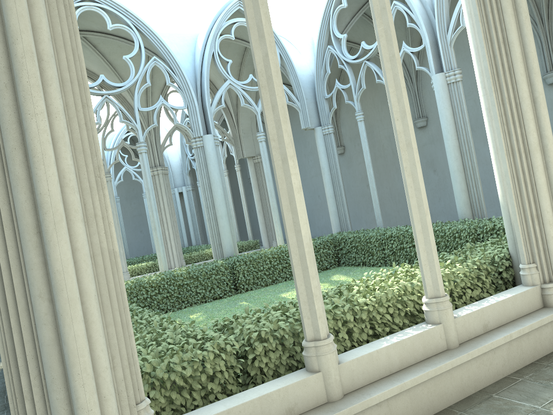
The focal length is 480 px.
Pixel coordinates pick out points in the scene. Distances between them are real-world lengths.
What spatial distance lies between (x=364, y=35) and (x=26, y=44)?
15.5 metres

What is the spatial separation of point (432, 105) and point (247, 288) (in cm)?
912

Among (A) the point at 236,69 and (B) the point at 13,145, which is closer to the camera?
(B) the point at 13,145

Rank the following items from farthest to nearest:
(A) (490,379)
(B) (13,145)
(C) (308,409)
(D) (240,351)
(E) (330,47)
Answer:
(E) (330,47) → (A) (490,379) → (D) (240,351) → (C) (308,409) → (B) (13,145)

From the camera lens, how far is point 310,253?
3543mm

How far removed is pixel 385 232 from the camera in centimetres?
1112

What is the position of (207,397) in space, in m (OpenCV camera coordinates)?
(-0.52, 1.42, 3.58)

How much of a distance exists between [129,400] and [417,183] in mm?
2829

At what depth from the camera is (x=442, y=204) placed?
1619 cm

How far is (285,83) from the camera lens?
68.9ft

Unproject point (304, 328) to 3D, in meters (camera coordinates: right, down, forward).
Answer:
(0.21, 0.90, 3.55)

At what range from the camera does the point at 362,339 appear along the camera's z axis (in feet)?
13.7

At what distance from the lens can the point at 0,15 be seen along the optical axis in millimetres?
2574

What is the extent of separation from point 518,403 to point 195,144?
9911 mm

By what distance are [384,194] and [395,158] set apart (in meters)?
1.56

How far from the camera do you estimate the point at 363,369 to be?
12.0 ft

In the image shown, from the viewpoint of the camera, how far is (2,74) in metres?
2.55

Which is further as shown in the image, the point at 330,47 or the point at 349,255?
the point at 330,47

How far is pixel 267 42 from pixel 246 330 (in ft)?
7.33

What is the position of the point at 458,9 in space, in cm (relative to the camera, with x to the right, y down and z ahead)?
(372, -403, 978)

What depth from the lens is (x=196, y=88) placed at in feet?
41.3

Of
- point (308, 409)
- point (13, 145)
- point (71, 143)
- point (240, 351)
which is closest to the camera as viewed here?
point (13, 145)

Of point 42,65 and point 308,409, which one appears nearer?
point 42,65
